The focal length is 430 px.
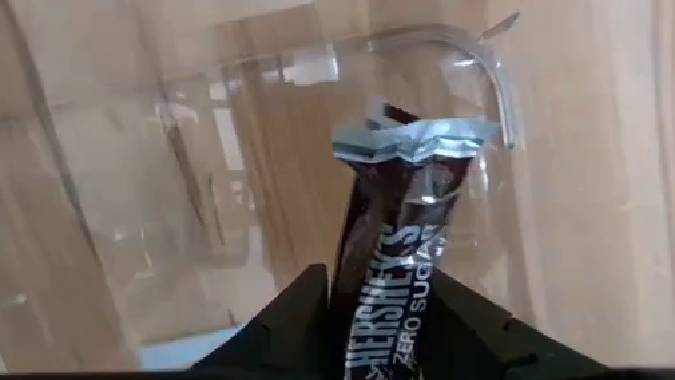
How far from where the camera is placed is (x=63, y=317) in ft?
0.469

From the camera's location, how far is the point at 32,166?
0.445 ft

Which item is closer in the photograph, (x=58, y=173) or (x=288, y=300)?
(x=288, y=300)

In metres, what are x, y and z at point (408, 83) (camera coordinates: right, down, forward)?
(0.022, -0.032, 0.134)

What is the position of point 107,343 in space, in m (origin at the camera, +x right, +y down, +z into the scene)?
(-0.079, 0.052, 0.145)

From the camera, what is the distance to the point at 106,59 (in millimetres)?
131

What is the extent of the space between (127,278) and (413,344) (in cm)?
10.2

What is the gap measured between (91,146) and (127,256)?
0.037 meters

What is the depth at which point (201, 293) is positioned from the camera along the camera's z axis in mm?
143

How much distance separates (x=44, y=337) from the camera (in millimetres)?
144

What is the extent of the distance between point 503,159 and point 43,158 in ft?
0.478

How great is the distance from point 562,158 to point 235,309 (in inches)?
4.62

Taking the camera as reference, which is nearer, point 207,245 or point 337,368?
point 337,368

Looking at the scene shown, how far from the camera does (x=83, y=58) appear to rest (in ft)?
0.431

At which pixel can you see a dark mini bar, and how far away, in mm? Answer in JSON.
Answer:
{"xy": [386, 300], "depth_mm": 80}

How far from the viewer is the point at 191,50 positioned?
0.432 ft

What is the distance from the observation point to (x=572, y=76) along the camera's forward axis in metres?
0.135
